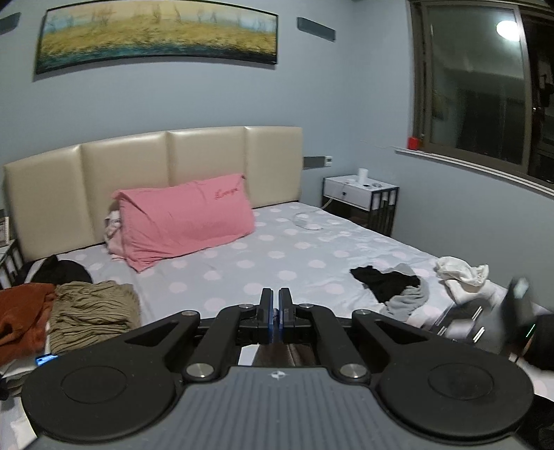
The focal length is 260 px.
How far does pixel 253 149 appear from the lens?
4.931 feet

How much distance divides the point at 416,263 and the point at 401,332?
1112 millimetres

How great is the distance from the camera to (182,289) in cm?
85.2

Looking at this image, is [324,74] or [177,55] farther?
[324,74]

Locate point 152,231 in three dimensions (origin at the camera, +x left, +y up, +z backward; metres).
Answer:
(0.543, -0.025, -1.046)

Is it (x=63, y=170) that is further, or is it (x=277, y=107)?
(x=277, y=107)

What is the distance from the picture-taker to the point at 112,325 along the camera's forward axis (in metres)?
0.47

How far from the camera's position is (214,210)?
123.2 centimetres

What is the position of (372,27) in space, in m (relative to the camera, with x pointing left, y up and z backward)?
(-0.814, 1.700, -1.641)

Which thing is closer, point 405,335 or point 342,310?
point 405,335

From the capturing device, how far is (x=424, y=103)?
1.57 metres

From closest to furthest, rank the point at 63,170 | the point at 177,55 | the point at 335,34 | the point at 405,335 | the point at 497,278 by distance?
the point at 405,335
the point at 63,170
the point at 177,55
the point at 497,278
the point at 335,34

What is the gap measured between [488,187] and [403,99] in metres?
0.91

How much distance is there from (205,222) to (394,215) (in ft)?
4.93

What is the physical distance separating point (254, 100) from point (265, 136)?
25.1cm

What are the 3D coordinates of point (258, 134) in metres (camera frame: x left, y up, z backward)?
(0.113, 0.544, -1.490)

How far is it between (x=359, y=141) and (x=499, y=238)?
1.38 m

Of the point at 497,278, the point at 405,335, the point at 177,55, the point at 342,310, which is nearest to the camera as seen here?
the point at 405,335

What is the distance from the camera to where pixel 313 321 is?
9.4cm

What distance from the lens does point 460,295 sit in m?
0.73

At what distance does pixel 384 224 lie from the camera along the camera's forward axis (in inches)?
76.32

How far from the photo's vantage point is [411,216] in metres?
1.85

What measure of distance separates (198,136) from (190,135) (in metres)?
0.05
